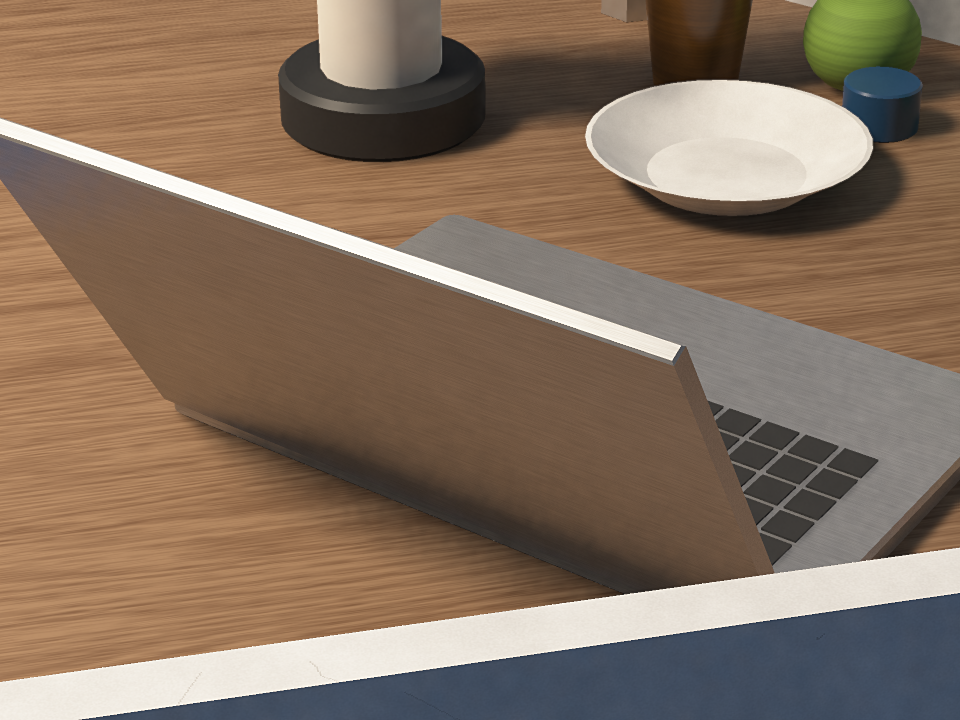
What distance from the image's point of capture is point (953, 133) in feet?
4.107

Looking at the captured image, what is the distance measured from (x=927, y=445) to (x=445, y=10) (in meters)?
0.582

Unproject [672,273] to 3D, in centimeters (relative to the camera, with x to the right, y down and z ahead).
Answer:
(9.7, -4.4, 111.2)

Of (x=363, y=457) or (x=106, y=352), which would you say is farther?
(x=106, y=352)

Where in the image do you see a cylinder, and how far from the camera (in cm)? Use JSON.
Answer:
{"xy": [884, 102], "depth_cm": 122.8}

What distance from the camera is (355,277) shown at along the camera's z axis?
76.1 centimetres

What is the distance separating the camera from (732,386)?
3.260 ft

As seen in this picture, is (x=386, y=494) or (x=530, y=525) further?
(x=386, y=494)

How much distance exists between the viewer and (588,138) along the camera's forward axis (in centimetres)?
119.4

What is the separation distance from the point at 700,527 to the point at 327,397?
17.6 cm

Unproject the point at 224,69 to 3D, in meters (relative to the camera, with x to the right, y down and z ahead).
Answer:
(-0.156, -0.177, 1.343)

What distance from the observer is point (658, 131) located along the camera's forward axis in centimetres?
123.6

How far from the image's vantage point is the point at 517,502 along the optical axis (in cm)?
86.1

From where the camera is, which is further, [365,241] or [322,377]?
[322,377]

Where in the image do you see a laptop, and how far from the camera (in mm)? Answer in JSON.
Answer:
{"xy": [505, 379], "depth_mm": 764}

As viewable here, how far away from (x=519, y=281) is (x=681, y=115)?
0.707ft

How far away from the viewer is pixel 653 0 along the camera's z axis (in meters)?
1.275

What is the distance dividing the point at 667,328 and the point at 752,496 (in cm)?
14.4

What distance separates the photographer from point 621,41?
137.4cm
